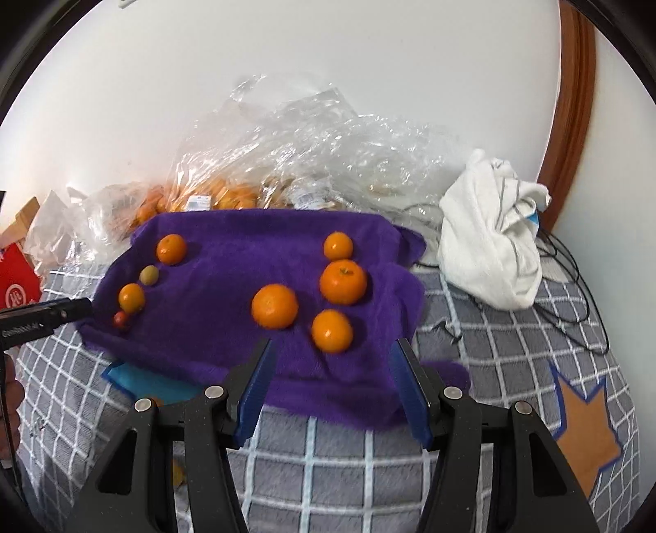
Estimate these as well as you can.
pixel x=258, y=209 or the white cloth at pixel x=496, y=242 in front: white cloth at pixel x=496, y=242
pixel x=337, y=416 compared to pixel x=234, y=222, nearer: pixel x=337, y=416
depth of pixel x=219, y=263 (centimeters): 28
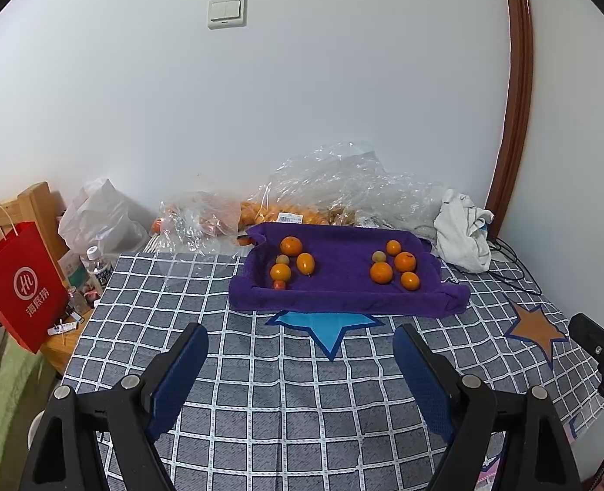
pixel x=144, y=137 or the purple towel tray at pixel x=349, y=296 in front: purple towel tray at pixel x=349, y=296
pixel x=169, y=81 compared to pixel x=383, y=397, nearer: pixel x=383, y=397
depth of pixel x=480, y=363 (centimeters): 31
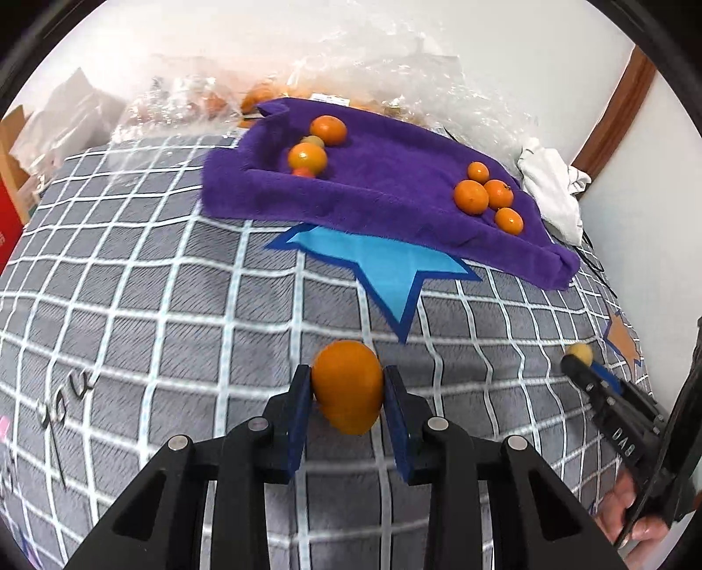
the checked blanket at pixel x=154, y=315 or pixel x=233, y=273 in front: checked blanket at pixel x=154, y=315
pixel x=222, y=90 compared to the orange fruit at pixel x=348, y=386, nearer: orange fruit at pixel x=348, y=386
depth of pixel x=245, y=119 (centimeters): 28
